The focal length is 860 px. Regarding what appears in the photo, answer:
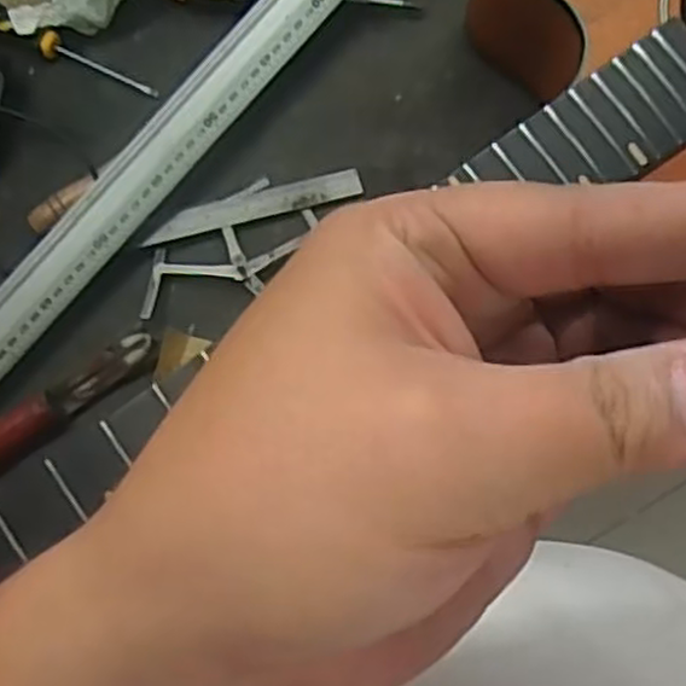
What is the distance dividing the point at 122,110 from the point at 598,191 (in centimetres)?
47.0

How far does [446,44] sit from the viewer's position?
22.24 inches

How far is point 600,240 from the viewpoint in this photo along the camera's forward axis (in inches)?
5.79

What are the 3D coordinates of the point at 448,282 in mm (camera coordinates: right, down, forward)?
(19, -11, 155)

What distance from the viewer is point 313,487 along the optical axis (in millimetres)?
128

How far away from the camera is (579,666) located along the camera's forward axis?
0.787 feet

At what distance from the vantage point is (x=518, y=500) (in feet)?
0.438

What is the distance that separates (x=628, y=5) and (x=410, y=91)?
15.8 centimetres

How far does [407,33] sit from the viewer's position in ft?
1.854

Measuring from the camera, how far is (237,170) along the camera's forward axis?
0.554 metres

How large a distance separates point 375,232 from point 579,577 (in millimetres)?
194

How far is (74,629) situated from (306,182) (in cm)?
43.3

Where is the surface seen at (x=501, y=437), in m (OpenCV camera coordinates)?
(0.024, 0.015, 0.129)

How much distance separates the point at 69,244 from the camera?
0.516 m

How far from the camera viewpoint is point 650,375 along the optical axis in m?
0.142

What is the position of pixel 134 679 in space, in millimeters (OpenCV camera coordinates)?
(-37, 60, 152)
